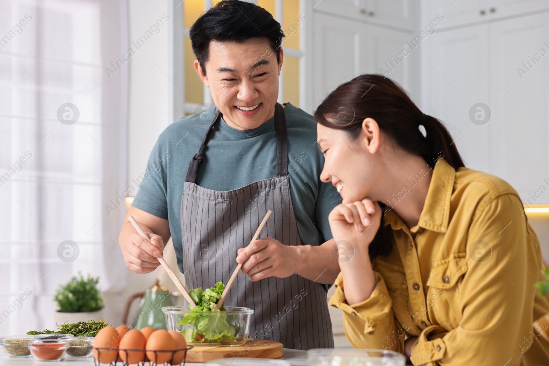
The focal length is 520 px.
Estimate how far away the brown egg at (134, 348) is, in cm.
98.1
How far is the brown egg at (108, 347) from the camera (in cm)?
102.3
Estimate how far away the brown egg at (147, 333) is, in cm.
102.5
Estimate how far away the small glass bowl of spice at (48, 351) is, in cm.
113.7
